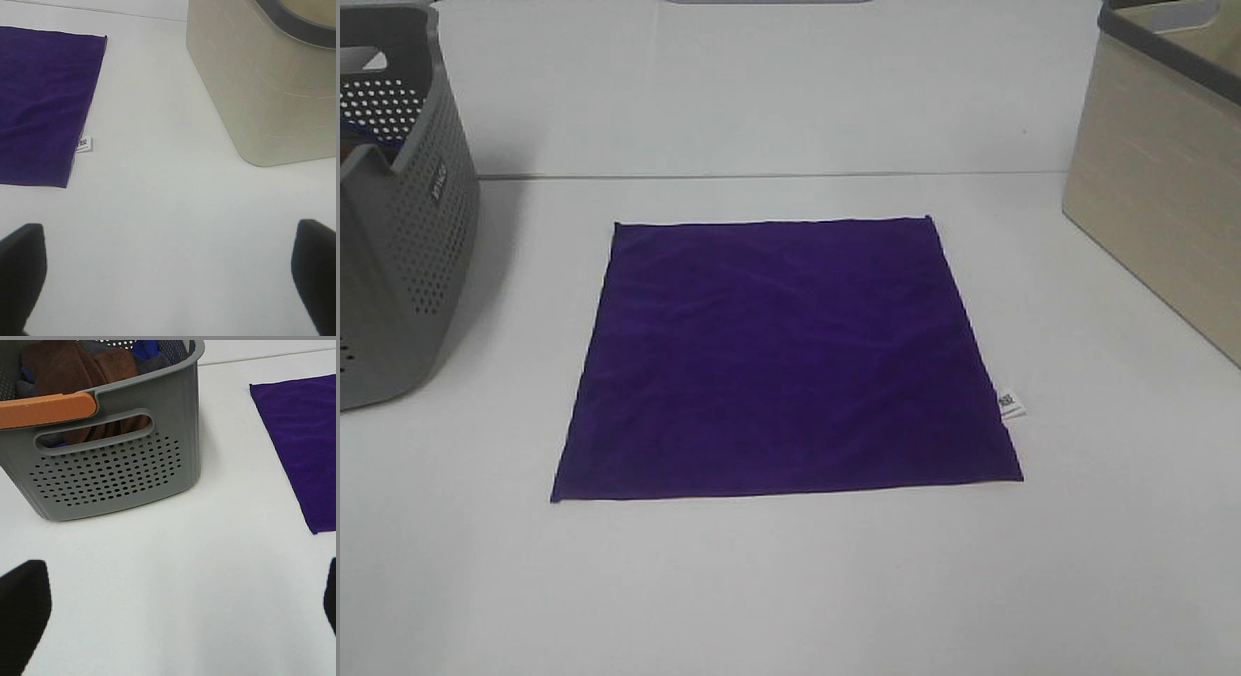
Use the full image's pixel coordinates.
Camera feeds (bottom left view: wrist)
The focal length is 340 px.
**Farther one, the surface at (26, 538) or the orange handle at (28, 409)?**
the surface at (26, 538)

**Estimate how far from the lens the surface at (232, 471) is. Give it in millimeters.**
491 mm

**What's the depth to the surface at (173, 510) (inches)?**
18.1 in

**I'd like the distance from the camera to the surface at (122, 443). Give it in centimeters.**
38.0 cm

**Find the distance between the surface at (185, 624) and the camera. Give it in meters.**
0.365 m

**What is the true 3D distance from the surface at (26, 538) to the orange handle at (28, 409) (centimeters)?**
20.6 cm

